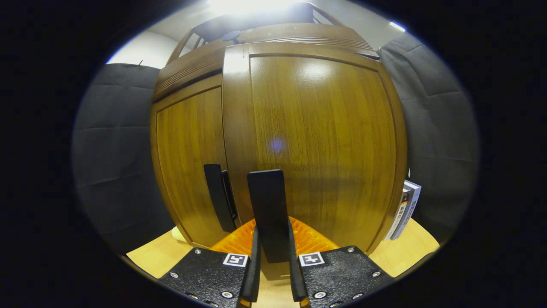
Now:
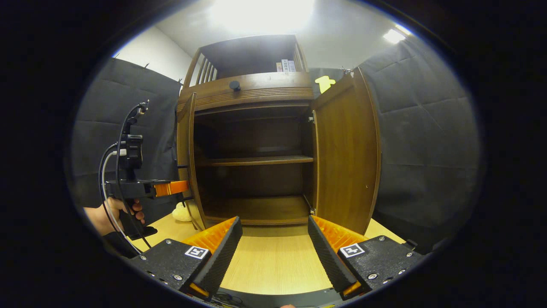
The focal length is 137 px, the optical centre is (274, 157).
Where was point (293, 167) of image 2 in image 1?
hidden
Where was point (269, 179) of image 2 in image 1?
hidden
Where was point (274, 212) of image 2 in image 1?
hidden
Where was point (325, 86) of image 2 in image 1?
hidden
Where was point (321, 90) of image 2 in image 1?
hidden
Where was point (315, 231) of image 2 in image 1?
on the gripper
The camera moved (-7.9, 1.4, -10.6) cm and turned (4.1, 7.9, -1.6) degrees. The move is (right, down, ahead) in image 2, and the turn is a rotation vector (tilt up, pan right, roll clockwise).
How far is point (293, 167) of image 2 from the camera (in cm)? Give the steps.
Match in image 1: hidden, so can't triangulate
Estimated depth ≈ 82.7 cm
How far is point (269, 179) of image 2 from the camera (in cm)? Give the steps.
Match in image 1: hidden, so can't triangulate
Estimated depth ≈ 83.5 cm
